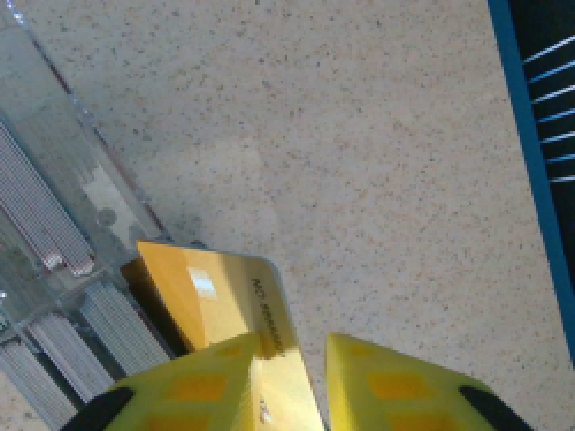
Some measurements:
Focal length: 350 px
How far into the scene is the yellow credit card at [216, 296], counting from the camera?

93 mm

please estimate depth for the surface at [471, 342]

277 mm

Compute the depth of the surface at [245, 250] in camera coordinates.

225 mm

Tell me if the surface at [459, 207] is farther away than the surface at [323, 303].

yes

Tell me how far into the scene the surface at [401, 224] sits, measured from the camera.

261 mm

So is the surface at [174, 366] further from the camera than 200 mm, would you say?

no

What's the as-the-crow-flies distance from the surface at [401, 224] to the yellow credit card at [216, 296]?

197 mm

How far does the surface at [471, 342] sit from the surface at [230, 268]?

265 mm

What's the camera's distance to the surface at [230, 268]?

83 mm

